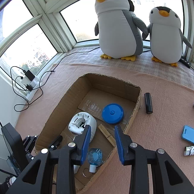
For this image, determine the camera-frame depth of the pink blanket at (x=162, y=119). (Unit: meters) about 0.171 m
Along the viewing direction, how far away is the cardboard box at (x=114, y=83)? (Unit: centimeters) about 21.6 cm
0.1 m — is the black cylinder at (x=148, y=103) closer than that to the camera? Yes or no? no
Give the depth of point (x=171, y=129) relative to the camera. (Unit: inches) about 5.9 in
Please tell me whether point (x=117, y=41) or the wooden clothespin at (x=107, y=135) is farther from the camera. point (x=117, y=41)
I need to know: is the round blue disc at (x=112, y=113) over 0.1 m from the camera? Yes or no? yes
